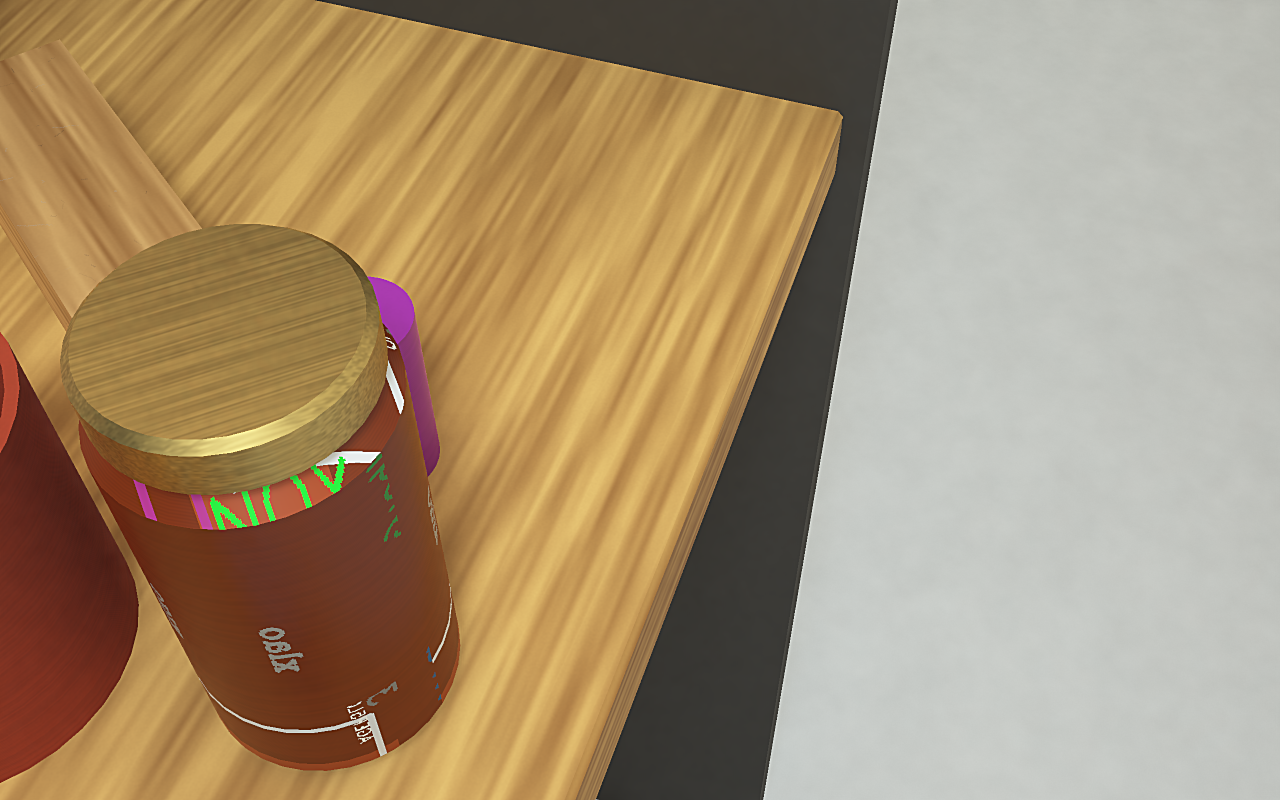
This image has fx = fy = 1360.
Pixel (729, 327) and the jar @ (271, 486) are 7.9 inches apart.
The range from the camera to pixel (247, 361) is 9.3 inches.
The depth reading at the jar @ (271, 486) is 9.4 inches.
